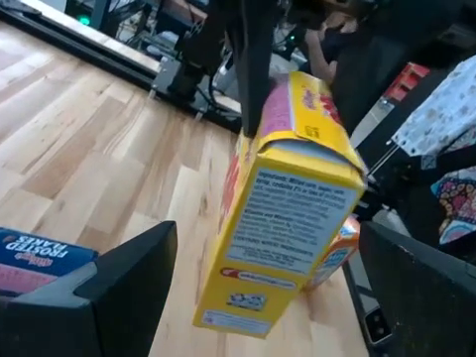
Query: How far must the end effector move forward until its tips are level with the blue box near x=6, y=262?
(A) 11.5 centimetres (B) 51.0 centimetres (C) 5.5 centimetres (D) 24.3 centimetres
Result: (C)
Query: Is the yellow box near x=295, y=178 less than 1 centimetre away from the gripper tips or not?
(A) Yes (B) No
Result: (B)
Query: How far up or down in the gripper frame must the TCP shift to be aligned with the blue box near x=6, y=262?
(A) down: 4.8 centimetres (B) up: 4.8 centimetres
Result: (A)
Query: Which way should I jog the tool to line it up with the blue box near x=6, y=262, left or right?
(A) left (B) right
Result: (A)
